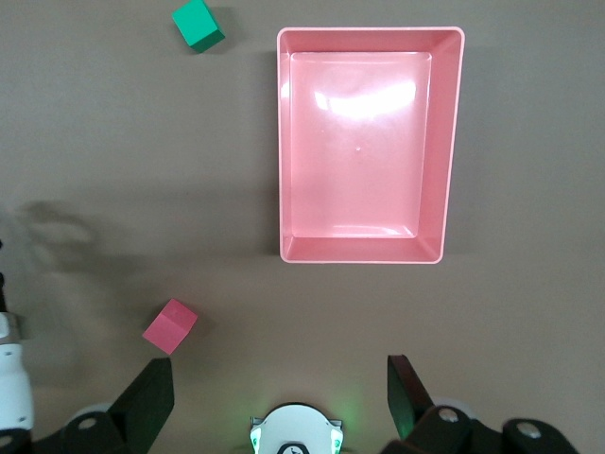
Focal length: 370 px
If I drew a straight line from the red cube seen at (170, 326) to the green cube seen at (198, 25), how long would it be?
48.2 centimeters
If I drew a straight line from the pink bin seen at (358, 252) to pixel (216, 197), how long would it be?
25.8 centimeters
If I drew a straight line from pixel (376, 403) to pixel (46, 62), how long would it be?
84.6 centimeters
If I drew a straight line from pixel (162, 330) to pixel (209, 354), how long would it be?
12.1 centimeters
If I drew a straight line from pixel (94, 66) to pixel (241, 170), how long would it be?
28.2 centimeters
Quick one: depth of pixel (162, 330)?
63.7 centimeters
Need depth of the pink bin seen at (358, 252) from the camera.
58.4 centimeters
